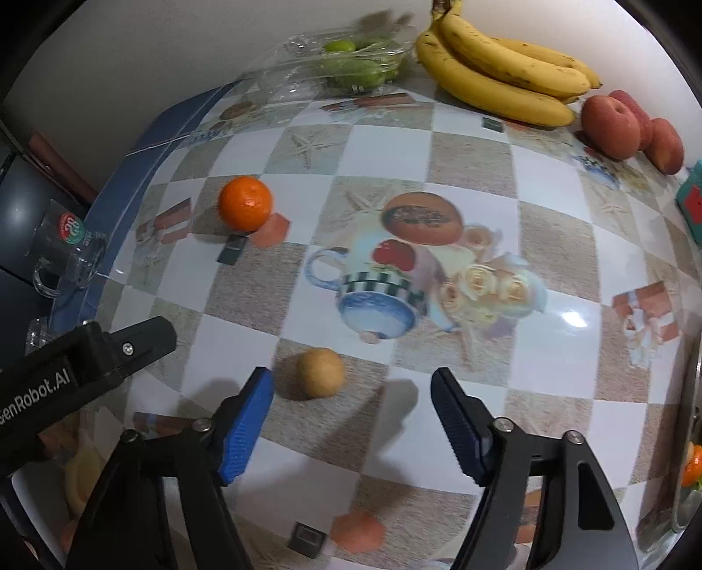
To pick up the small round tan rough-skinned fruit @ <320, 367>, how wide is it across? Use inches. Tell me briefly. The small round tan rough-skinned fruit @ <320, 367>: about 0.9 inches.
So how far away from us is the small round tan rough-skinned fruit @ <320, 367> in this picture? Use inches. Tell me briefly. Maybe 4.8 inches.
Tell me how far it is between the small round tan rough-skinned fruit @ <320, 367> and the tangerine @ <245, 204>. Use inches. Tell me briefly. approx 4.5 inches
